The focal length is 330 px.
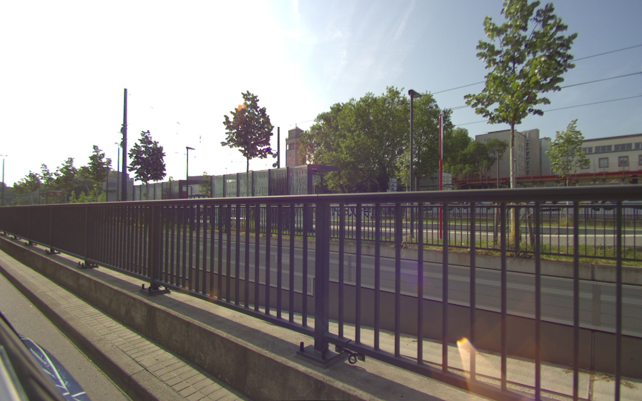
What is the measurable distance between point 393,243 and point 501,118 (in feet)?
13.9

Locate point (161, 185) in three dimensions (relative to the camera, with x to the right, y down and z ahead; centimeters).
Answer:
(-1032, -90, 2223)

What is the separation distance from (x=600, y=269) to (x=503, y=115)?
12.7ft

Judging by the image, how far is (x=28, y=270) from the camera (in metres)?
7.18

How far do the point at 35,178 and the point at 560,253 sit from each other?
167 feet

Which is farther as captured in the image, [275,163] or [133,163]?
[275,163]

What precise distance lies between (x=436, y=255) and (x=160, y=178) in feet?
61.9

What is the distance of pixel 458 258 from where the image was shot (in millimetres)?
6943

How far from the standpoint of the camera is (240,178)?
53.8ft

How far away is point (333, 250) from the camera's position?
9.12m

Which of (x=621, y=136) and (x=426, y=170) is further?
(x=621, y=136)

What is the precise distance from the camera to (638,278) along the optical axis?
17.2 ft

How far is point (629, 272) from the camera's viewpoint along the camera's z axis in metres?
5.27

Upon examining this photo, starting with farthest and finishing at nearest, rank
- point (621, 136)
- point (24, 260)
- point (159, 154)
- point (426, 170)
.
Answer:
point (621, 136) > point (426, 170) > point (159, 154) > point (24, 260)

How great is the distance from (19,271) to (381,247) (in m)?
8.02

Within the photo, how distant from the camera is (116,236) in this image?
179 inches

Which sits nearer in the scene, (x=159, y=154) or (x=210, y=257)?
(x=210, y=257)

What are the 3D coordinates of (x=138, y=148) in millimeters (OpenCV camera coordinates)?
(-10922, -3041, 20501)

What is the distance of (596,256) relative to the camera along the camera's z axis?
6402 millimetres

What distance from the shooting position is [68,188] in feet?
111

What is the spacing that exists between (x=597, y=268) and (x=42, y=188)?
168 ft

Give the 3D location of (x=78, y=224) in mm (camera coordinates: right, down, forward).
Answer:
(-4101, 415, 5746)

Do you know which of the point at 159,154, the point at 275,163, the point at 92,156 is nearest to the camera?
the point at 159,154
